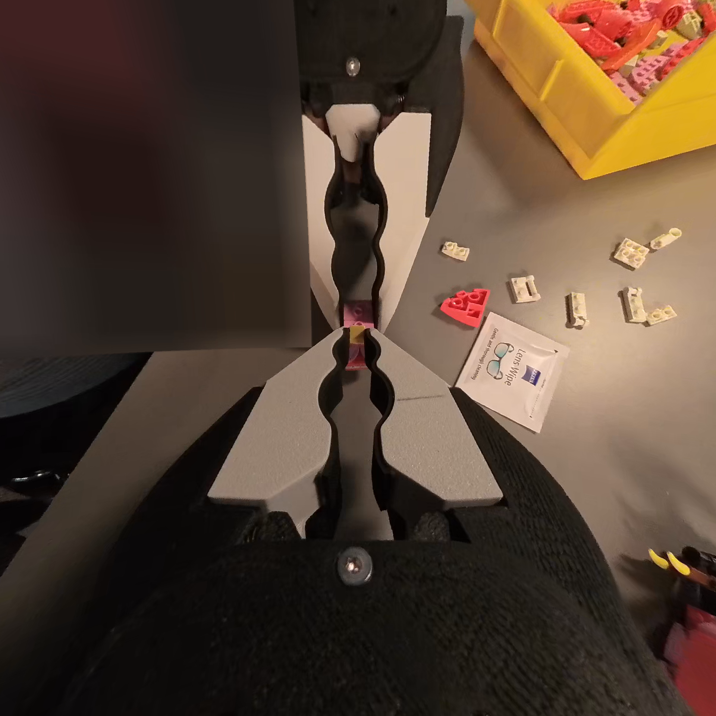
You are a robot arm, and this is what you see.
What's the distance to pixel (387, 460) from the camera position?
0.072m

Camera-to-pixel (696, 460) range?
0.158m

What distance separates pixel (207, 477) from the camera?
0.069m

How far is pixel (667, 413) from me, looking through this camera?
0.166m

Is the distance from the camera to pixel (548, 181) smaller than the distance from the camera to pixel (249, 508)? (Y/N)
N

